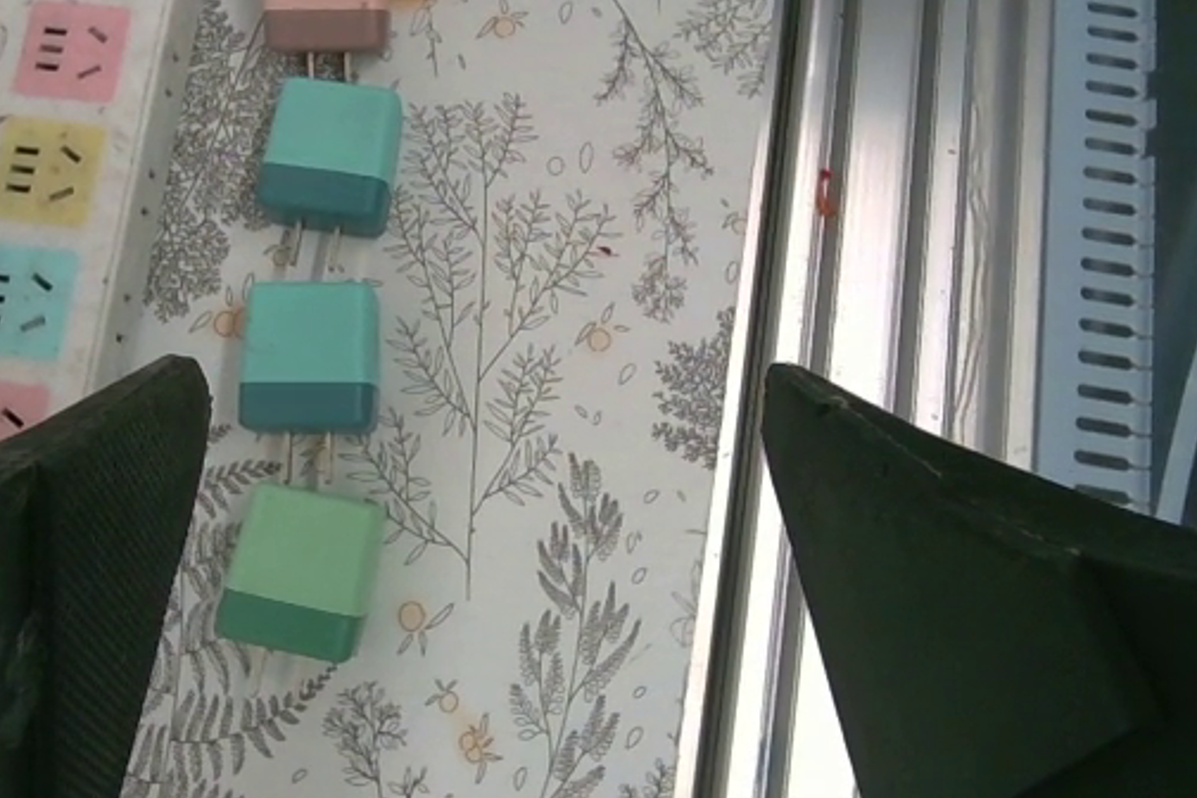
Which appears later when sweeping across the photo from left to right, the green plug or the white socket strip?
[A] the green plug [B] the white socket strip
A
With x increasing to the right across the image, is the x-coordinate of the white socket strip less than that of the green plug?
[A] no [B] yes
B
